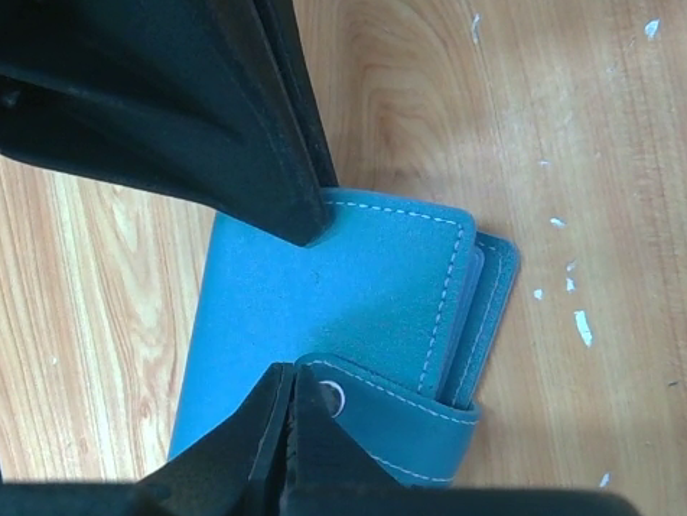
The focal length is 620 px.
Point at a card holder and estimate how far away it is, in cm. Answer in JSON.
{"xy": [377, 301], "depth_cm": 15.0}
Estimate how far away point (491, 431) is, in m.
0.16
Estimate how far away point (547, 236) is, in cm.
15.3
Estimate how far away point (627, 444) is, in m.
0.15
